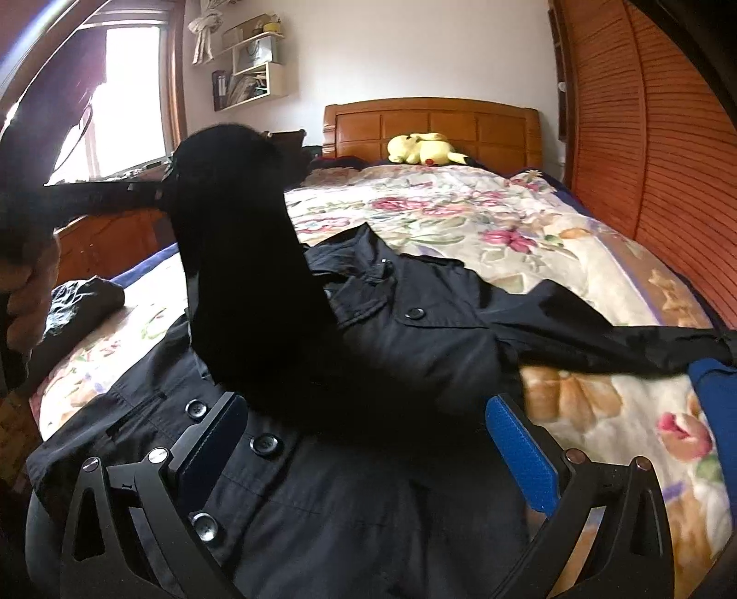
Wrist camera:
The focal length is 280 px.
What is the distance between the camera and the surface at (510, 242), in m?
Roughly 0.599m
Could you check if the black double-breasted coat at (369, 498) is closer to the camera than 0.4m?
Yes
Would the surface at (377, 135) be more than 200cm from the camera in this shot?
No
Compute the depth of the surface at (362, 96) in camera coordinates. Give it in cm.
Roughly 149.9cm
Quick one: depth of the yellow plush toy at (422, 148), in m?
Roughly 1.384m
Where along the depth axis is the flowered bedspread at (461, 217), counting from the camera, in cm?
Roughly 75.6cm
